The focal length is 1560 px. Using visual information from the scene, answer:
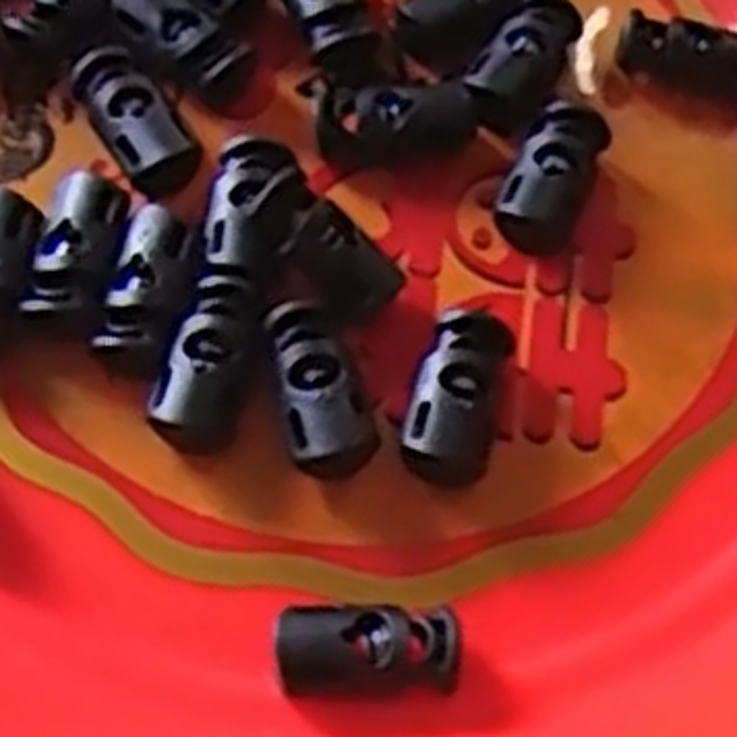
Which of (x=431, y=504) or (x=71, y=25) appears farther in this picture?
(x=71, y=25)

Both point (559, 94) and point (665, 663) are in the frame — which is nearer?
point (665, 663)

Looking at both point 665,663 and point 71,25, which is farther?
point 71,25

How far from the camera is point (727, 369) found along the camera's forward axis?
0.265m

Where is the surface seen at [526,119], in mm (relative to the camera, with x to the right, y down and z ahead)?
(28, -45, 276)

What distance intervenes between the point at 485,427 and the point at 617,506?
26 millimetres

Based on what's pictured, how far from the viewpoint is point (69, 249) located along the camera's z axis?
0.256 m

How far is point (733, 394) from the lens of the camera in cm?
26.3

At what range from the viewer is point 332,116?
27.6 centimetres

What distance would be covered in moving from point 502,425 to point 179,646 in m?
0.062

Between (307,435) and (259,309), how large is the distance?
0.024m

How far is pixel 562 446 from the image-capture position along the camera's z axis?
0.255 meters

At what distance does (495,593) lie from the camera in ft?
0.800

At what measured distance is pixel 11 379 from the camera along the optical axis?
0.253 meters

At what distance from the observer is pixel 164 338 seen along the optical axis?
0.248m

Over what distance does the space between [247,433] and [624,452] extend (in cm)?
6.2

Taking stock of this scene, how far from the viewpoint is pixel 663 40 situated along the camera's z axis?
28.8cm

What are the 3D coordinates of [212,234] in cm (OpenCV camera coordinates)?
(-2.6, -2.2, 25.7)

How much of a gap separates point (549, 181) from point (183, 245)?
0.065 m

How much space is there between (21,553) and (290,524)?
4.2cm

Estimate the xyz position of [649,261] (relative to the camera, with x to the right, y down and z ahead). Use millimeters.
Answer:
(49, -19, 273)
